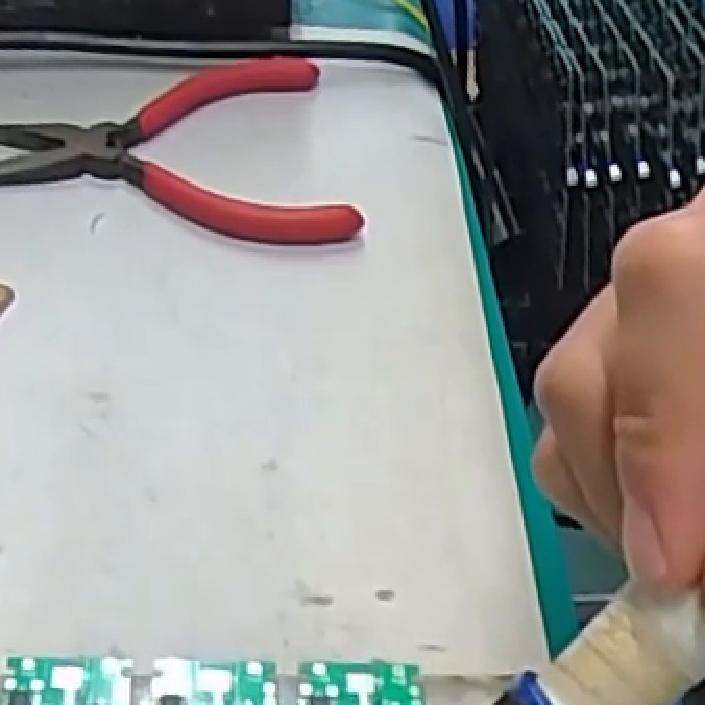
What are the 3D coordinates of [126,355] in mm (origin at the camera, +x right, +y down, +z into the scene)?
(-60, 1, 316)

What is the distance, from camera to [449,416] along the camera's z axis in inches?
12.43

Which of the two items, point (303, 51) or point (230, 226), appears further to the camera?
point (303, 51)

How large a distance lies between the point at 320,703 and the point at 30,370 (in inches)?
4.74

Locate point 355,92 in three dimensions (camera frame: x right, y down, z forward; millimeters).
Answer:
(1, -91, 416)

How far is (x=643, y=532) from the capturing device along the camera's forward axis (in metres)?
0.174

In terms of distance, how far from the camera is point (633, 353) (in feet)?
0.574

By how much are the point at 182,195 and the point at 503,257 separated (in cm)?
39.4

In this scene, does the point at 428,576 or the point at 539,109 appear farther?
the point at 539,109

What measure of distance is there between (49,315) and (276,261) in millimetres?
69

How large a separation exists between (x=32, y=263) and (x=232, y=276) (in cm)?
5.7

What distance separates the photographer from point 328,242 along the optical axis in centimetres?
35.8

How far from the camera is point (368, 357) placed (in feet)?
1.081

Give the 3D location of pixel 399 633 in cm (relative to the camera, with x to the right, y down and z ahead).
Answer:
(1.0, 6.1, 26.9)

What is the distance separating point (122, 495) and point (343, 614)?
0.196ft

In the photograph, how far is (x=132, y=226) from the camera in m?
0.355

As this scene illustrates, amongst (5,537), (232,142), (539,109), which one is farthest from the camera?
(539,109)

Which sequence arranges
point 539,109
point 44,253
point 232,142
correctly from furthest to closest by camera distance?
point 539,109 → point 232,142 → point 44,253

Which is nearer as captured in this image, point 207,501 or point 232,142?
point 207,501

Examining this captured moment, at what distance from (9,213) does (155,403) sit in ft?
0.290

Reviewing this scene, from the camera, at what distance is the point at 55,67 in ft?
1.328

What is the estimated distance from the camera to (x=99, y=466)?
11.46 inches

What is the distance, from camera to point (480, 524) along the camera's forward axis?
29.2cm
